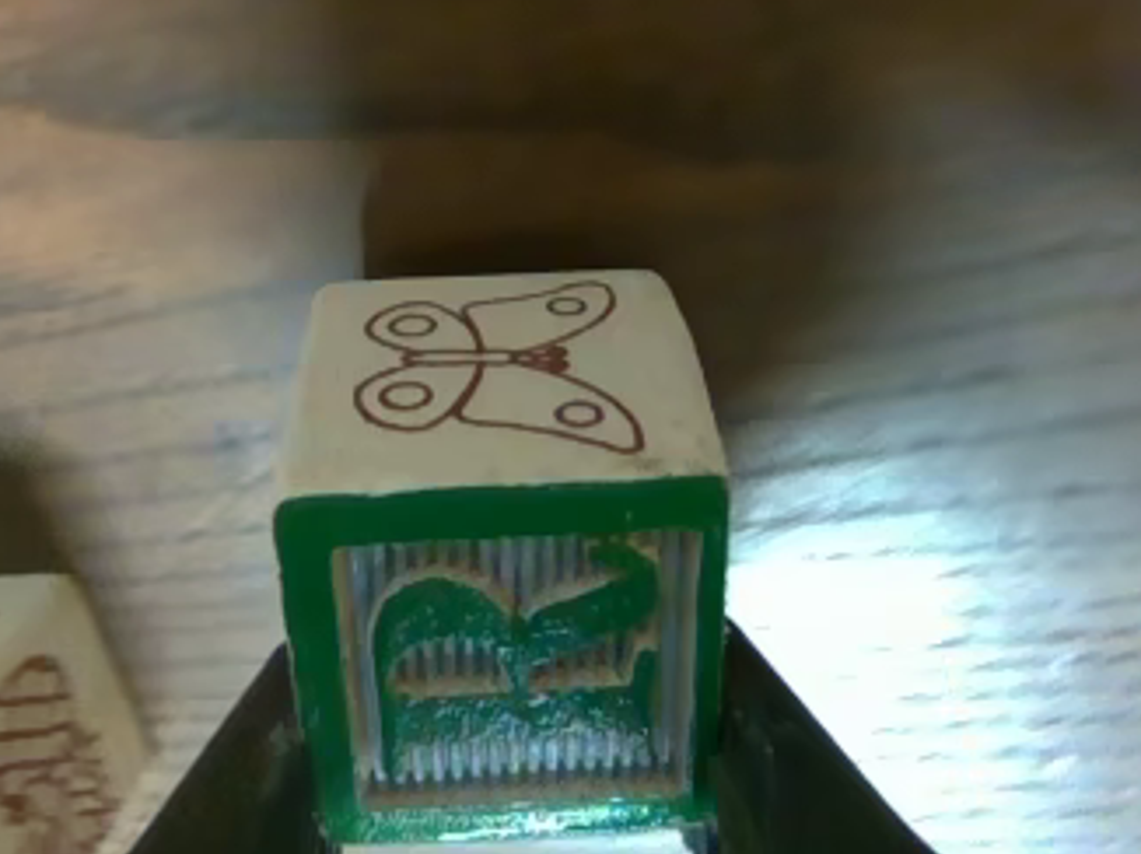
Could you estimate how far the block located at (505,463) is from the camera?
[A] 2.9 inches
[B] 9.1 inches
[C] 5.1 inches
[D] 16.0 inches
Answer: [A]
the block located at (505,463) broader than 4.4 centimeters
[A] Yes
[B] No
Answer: [B]
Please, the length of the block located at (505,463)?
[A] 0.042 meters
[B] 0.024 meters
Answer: [A]
